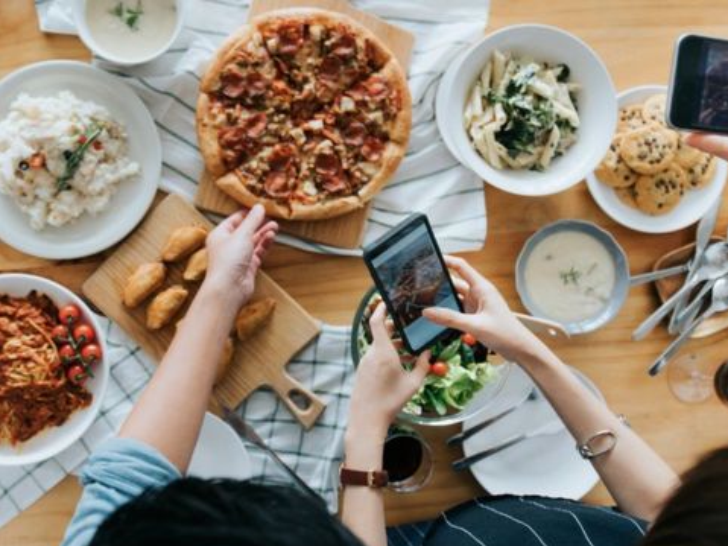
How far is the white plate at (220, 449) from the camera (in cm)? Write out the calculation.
Edges: (209, 412), (209, 477)
Physical size ≈ 16.4 cm
Apparent size = 477 − 412 = 65 px
Focal length ≈ 810 px
Distance from the camera = focal length × physical size / apparent size = 810 × 16.4 / 65 = 204.4 cm
